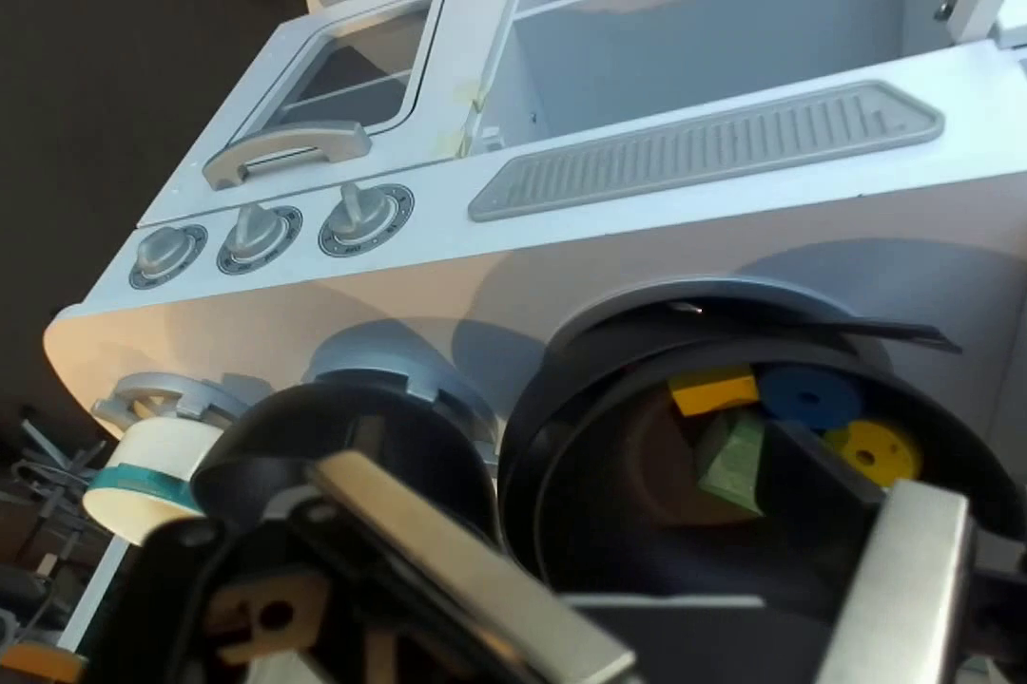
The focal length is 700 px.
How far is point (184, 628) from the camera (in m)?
0.08
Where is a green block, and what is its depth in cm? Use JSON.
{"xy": [730, 445], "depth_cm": 28.9}
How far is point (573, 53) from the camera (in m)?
0.50
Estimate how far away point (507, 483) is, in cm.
29.9
